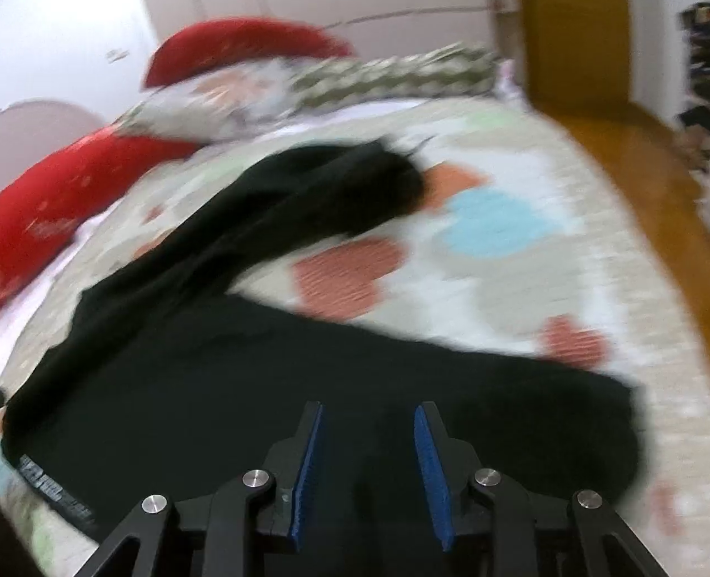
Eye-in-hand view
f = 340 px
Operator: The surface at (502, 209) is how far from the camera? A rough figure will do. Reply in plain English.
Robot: Around 0.26 m.
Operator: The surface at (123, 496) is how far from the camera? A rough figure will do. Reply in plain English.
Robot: Around 0.16 m.
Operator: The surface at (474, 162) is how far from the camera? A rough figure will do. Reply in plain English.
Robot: Around 0.33 m.
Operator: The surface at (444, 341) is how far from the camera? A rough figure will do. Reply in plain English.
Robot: Around 0.20 m.
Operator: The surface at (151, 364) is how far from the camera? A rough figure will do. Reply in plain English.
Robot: Around 0.23 m.
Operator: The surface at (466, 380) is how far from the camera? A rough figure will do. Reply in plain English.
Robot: Around 0.17 m.
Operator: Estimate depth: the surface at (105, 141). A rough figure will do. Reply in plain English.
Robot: Roughly 0.62 m.
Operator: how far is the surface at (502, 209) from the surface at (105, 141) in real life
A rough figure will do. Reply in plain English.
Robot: I get 0.86 m.
